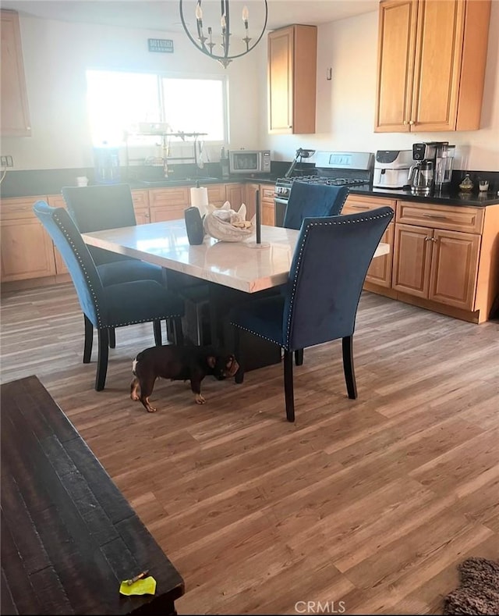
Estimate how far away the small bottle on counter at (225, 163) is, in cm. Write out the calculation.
Edge pixels: (223, 146), (225, 177)
Real span ≈ 34.0 cm
Apparent span = √((225 - 223)² + (177 - 146)²) = 31 px
Focal length ≈ 530 px
Distance = focal length × real span / apparent span = 530 × 34.0 / 31 = 581.3 cm
